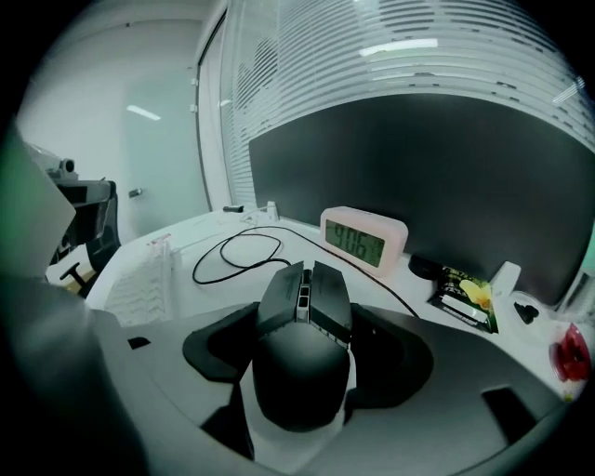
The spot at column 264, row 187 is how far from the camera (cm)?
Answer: 42 centimetres.
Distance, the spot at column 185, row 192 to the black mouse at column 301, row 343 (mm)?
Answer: 1860 millimetres.
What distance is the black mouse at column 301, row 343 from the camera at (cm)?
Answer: 8 centimetres.
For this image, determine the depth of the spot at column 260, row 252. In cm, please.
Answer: 27 centimetres.
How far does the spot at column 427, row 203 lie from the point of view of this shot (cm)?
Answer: 15 centimetres.
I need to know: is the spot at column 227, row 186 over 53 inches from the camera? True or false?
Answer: False.
